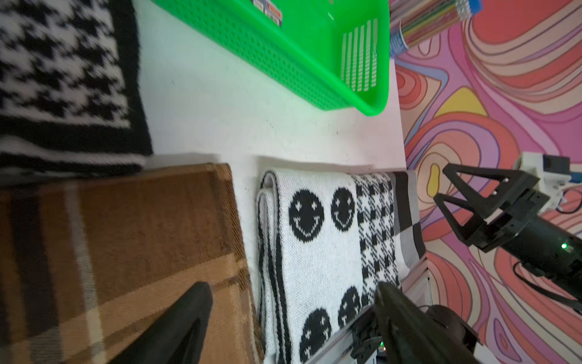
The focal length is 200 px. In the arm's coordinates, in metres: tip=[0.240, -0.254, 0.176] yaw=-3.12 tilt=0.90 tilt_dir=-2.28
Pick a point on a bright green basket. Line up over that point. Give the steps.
Bright green basket: pixel (324, 52)
Going straight down, the gripper lands at: (203, 253)
Gap right in the image ~ 0.208 m
Gap up in the image ~ 0.319 m
Image right, in the arm's axes = (cos(yaw), sin(yaw)) = (cos(-3.12), sin(-3.12)) = (-1.000, -0.022)
Image up, in the arm's axes = (-sin(yaw), cos(yaw)) = (0.022, -1.000)
Move = gap right * image right + gap up * image up = 0.208 * (-1.000, -0.022) + 0.319 * (0.022, -1.000) = (-0.201, -0.324) m
Goal = tip + move = (0.240, -0.254) + (-0.201, -0.324) = (0.039, -0.578) m
Distance to move = sqrt((-0.201)**2 + (-0.324)**2) = 0.381 m
Lined up before the move (within 0.02 m)? 0.381 >= 0.02, so no
